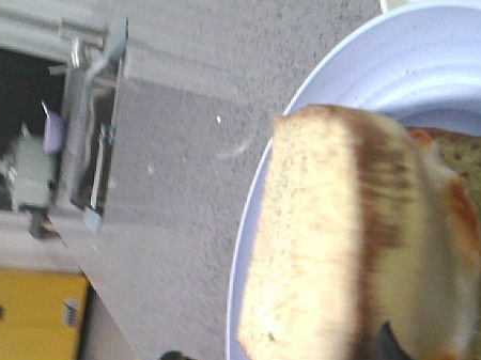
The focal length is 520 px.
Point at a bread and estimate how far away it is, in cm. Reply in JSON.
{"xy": [367, 240], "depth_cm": 13.5}
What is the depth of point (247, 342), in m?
0.164
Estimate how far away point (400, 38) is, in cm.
20.3
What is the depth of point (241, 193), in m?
0.390
